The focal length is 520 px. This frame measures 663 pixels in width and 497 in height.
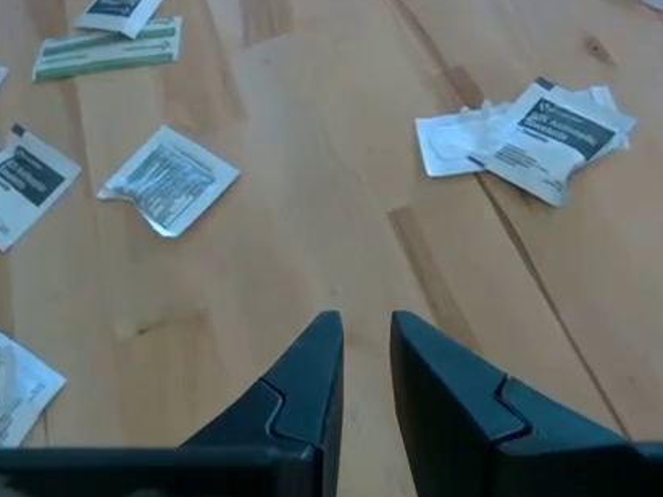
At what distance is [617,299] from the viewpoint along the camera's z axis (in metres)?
0.20

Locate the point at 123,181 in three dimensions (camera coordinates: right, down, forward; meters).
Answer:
(-0.104, -0.034, 0.262)

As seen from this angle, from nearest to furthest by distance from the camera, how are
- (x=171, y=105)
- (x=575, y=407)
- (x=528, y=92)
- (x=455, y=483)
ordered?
(x=455, y=483)
(x=575, y=407)
(x=528, y=92)
(x=171, y=105)

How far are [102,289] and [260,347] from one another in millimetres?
82

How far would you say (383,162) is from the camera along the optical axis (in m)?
0.25

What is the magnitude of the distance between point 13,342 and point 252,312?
11.0 cm

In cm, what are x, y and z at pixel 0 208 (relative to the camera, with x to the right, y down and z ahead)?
(-16.8, -2.0, 26.4)

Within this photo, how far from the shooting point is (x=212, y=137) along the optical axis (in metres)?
0.27

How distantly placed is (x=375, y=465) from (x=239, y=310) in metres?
0.08

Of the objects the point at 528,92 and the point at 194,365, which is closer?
the point at 194,365

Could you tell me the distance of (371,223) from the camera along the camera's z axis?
234 mm

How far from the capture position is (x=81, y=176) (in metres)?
0.27

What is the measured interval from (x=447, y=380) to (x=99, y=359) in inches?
7.57

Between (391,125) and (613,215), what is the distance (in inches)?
4.18

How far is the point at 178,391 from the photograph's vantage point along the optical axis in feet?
0.70

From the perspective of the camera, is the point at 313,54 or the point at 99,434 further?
the point at 313,54

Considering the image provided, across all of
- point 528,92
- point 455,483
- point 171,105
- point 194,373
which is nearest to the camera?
point 455,483

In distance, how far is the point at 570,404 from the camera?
0.628 ft

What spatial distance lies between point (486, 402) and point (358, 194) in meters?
0.18

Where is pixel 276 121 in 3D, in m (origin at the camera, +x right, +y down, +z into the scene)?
(-0.028, -0.064, 0.266)

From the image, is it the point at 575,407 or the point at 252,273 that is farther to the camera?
the point at 252,273

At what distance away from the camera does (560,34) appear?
0.26m

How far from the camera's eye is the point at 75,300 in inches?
9.40
